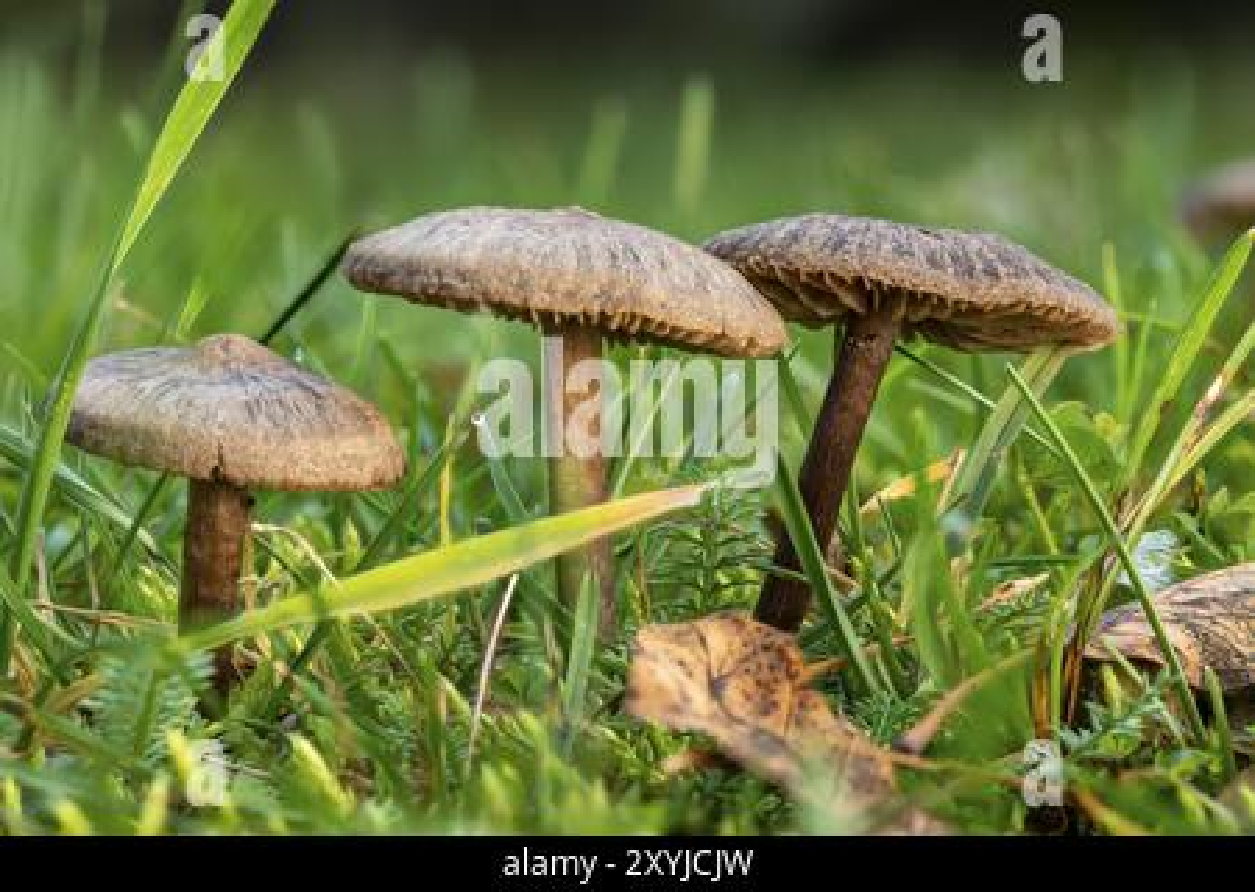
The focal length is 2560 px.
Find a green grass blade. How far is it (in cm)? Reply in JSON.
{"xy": [453, 564], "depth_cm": 22.0}
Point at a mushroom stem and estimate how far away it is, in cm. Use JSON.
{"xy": [832, 455], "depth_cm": 25.7}
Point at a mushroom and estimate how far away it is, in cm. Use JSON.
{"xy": [573, 313], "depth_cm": 23.2}
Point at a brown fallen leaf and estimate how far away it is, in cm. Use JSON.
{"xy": [759, 709], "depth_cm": 22.3}
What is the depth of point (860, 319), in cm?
26.0
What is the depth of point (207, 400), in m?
0.232
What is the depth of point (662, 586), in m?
0.268
